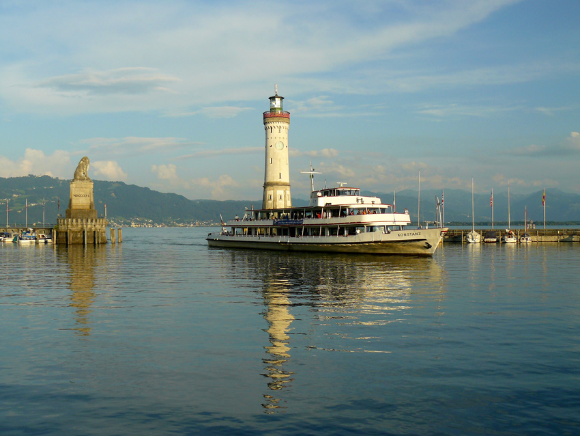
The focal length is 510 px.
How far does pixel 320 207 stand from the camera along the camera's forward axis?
64.2m

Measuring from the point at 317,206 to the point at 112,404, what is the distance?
5374 centimetres

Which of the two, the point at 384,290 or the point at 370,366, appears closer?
the point at 370,366

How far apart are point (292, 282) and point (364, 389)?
2290 centimetres

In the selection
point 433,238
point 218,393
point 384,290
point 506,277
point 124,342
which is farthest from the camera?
point 433,238

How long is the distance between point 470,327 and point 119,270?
1374 inches

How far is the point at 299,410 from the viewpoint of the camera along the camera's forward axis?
11.3 m

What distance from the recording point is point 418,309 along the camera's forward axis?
24.1 meters

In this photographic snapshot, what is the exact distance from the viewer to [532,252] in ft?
238

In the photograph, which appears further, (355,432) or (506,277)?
(506,277)

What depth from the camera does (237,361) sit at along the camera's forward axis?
15.1m

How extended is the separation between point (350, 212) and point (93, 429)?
172 feet

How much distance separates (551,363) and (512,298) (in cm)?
1379

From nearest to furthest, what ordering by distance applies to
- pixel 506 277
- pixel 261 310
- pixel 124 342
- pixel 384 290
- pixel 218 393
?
pixel 218 393, pixel 124 342, pixel 261 310, pixel 384 290, pixel 506 277

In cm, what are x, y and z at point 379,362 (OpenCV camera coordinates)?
(262, 425, 1489)

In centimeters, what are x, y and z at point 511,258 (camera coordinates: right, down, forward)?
(2639, 484, 6028)

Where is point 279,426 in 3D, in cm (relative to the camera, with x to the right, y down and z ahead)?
(-22, 430, 1047)

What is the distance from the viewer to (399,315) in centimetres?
2248

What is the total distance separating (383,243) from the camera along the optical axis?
57.2m

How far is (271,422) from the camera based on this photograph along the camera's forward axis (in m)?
10.6

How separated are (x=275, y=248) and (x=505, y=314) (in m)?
50.9

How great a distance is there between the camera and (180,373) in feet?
45.8

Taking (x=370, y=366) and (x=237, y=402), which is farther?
(x=370, y=366)
